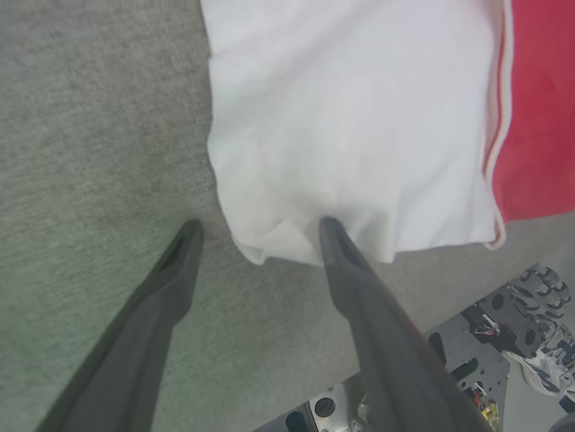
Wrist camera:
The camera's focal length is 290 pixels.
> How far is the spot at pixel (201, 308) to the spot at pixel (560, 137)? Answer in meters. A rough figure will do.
They're about 0.17 m apart.
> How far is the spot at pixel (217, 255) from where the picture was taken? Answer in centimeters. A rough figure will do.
About 10 cm from the camera.
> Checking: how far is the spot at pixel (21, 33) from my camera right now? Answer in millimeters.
About 69 mm.
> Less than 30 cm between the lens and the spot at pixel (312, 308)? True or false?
True.
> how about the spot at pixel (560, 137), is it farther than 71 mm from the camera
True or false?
True.
